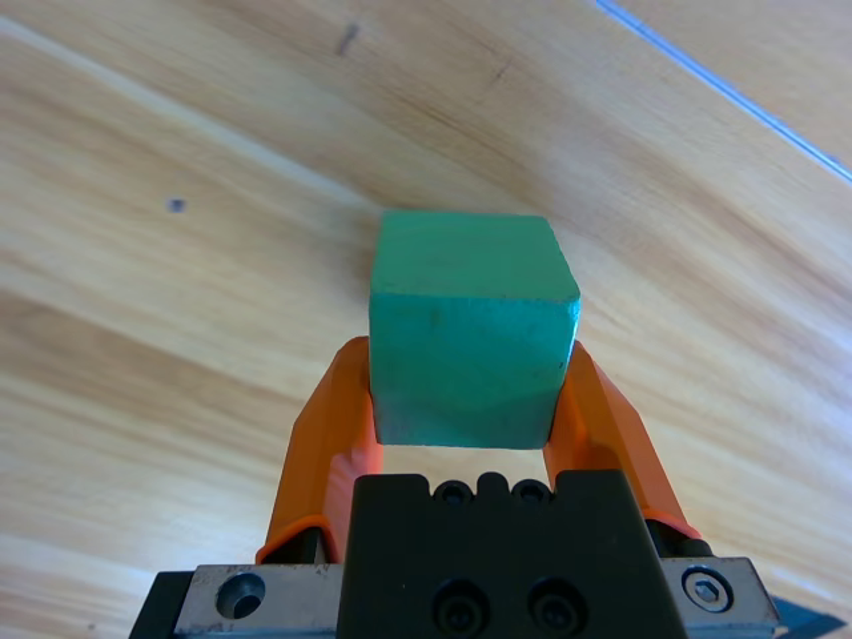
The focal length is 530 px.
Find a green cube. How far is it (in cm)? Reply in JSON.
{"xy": [474, 293], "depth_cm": 9.7}
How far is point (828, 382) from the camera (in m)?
0.17
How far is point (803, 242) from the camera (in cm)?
14.5
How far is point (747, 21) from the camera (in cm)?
11.5
